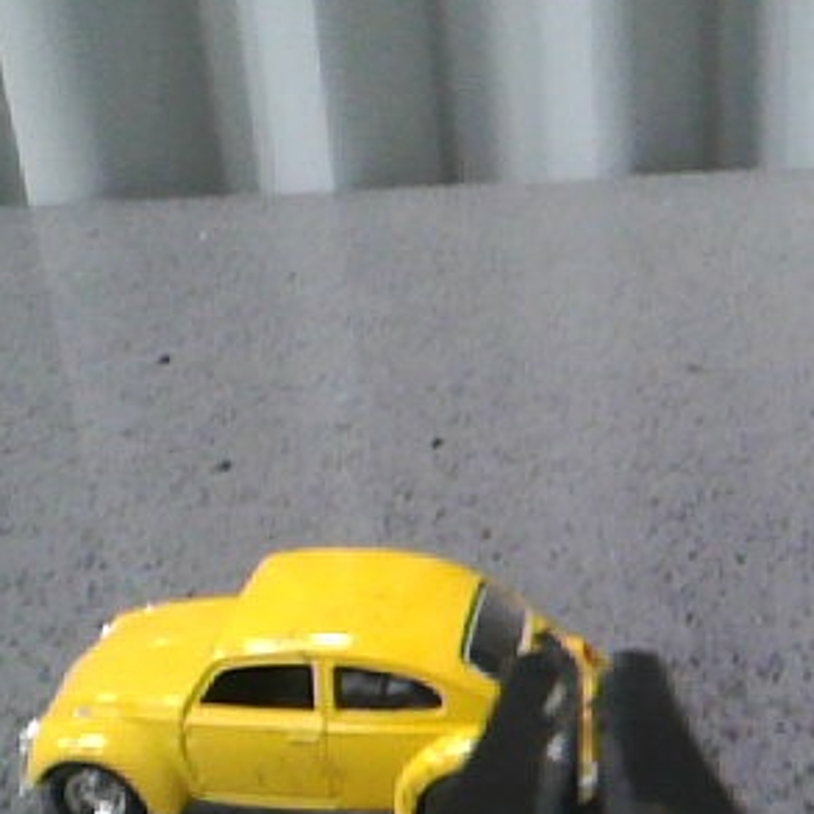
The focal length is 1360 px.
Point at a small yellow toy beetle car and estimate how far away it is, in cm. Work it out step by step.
Pixel: (337, 684)
Opposite edges: (307, 550), (315, 809)
Span in pixels = √((315 - 307)² + (809 - 550)²) = 259 px
Actual span ≈ 4.7 cm
Depth = focal length · actual span / span in pixels = 1360 · 4.7 / 259 = 24.7 cm
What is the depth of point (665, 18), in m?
0.65
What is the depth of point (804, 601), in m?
0.31
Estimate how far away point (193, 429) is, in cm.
41.0
